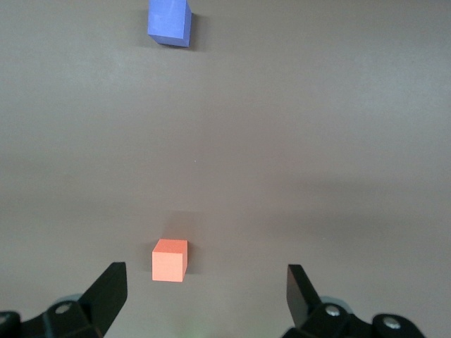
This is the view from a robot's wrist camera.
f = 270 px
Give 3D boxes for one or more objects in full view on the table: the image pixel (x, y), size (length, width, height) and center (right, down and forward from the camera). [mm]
orange cube: [169, 256], [66, 64, 61], [-110, 184, 562] mm

